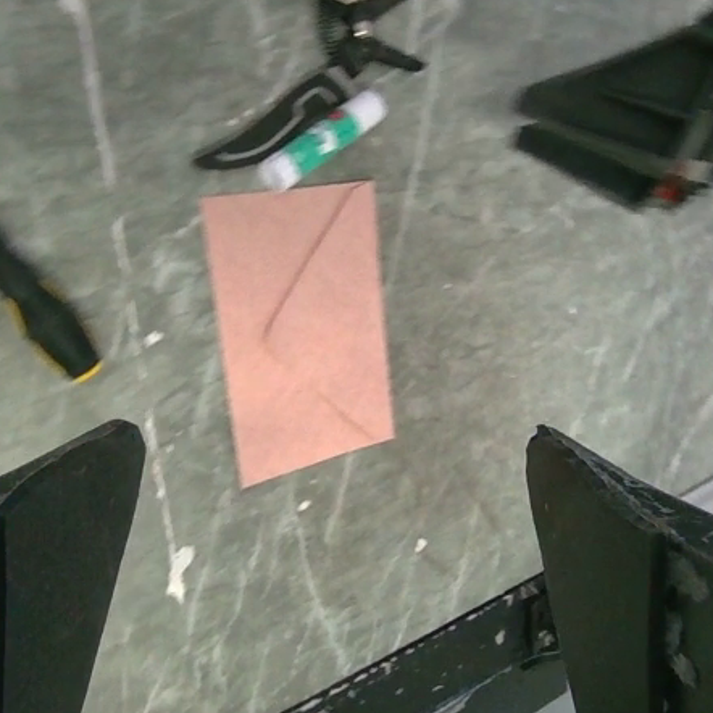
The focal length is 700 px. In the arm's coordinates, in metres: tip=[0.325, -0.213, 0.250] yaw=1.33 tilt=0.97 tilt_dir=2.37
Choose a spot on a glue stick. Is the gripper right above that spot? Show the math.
Glue stick: at (355, 116)
Going straight down, the gripper lands at: (74, 353)
Error right in the picture ≈ 0.152 m
Error up in the picture ≈ 0.127 m
Picture right, in the arm's axes = (cos(yaw), sin(yaw)) = (cos(1.33), sin(1.33)) = (0.238, 0.971)
Picture up, in the arm's axes = (-sin(yaw), cos(yaw)) = (-0.971, 0.238)
Move = error right · picture right + error up · picture up = 0.152 · (0.238, 0.971) + 0.127 · (-0.971, 0.238) = (-0.087, 0.178) m
Target = tip + move = (0.325, -0.213) + (-0.087, 0.178) = (0.238, -0.035) m
Distance to move = √((-0.087)² + 0.178²) = 0.198 m
Lined up (within 0.02 m)? 0.198 ≥ 0.02, so no
